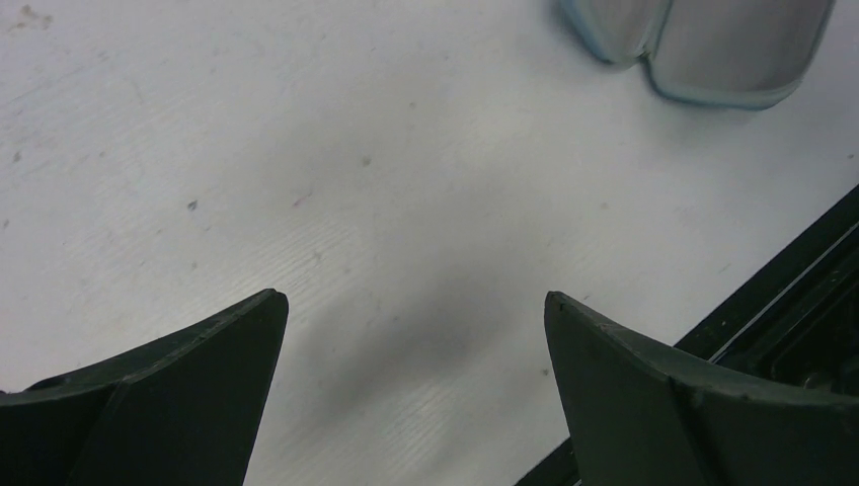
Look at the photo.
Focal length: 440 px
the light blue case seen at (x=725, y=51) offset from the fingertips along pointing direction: 18.1 centimeters
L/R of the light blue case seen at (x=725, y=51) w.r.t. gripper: right
